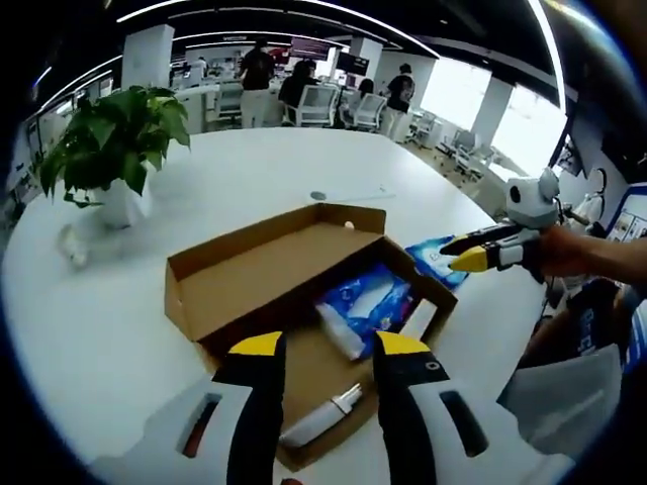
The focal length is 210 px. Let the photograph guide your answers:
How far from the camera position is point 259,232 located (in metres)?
0.348

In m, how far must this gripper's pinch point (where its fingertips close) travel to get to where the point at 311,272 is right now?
0.131

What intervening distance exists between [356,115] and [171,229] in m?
3.109

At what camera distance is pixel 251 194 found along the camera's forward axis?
47.3 cm

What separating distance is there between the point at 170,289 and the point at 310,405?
0.712 ft

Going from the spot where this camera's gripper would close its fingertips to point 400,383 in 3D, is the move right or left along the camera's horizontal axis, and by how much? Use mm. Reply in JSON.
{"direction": "right", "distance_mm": 29}

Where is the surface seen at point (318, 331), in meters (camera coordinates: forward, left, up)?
(0.282, 0.017, -0.128)

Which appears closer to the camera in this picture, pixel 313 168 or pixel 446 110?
pixel 313 168

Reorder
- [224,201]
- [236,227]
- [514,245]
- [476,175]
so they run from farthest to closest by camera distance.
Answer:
1. [476,175]
2. [224,201]
3. [236,227]
4. [514,245]

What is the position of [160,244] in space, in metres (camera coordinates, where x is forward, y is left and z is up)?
(0.314, 0.328, -0.006)

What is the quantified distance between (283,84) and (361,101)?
3.819ft

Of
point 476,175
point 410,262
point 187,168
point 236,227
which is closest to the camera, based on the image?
point 410,262

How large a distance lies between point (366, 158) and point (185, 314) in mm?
780

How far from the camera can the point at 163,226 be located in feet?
1.126

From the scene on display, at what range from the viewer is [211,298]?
0.218m

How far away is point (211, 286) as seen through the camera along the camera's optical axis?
24.3 centimetres

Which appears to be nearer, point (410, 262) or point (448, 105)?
point (410, 262)

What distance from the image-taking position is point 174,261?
25.0 cm

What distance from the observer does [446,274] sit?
1.213 feet

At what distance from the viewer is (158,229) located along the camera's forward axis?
33.4 cm

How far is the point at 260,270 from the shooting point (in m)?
0.274

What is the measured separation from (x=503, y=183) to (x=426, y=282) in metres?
2.118

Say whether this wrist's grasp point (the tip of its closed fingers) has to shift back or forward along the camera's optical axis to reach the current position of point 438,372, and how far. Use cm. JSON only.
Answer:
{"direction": "back", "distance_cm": 5.7}

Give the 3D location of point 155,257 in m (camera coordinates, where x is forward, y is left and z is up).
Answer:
(0.292, 0.321, -0.030)

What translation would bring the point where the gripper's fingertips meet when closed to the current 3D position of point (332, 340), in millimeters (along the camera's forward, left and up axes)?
(150, -4, -87)

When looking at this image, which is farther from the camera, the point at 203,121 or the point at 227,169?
the point at 203,121

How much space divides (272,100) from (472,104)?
4.391 m
